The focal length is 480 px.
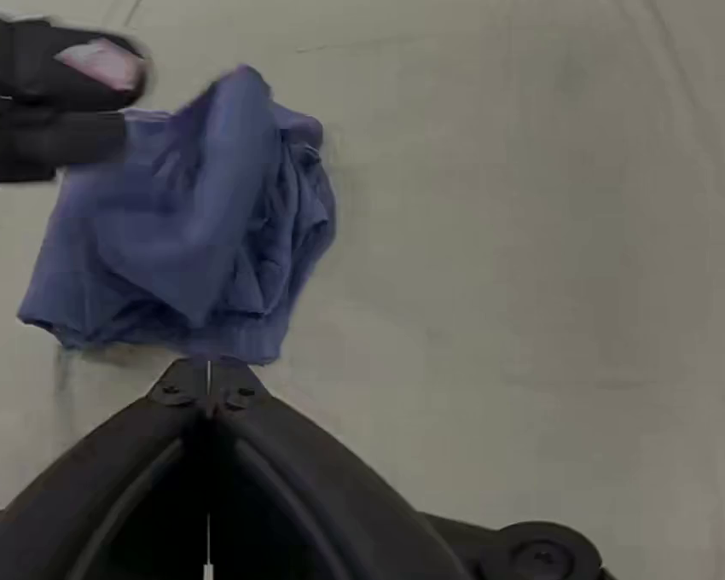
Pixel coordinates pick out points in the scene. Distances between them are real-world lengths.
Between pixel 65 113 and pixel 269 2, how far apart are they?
1.058ft

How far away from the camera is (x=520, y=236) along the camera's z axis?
28.5 cm

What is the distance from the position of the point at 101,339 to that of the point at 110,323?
27mm

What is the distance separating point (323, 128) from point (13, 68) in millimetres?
231

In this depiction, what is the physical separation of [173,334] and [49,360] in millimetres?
114

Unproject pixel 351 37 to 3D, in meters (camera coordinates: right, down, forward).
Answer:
(0.000, -0.207, 0.371)

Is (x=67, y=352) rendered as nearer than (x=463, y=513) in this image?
No

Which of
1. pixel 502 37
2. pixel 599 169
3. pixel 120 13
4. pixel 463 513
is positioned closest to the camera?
pixel 463 513

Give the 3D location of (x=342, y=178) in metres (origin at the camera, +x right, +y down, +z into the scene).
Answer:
(-0.012, -0.074, 0.324)

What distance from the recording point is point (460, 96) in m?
0.33

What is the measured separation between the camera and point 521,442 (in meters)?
0.25

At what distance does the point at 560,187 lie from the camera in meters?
0.29

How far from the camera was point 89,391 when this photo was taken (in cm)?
30.3

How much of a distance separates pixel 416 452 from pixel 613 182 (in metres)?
0.19

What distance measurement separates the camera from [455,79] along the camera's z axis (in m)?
0.33

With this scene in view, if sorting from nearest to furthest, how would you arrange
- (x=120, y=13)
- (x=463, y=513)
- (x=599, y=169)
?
1. (x=463, y=513)
2. (x=599, y=169)
3. (x=120, y=13)

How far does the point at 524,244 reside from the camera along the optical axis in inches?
11.15

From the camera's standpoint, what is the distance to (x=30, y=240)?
14.35 inches

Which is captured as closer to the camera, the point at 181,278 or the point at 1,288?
the point at 181,278

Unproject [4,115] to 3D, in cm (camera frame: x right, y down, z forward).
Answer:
(-15.1, -7.0, 15.7)

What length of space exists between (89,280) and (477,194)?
0.25 m

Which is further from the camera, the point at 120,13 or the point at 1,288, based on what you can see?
the point at 120,13

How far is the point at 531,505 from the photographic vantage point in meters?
0.24
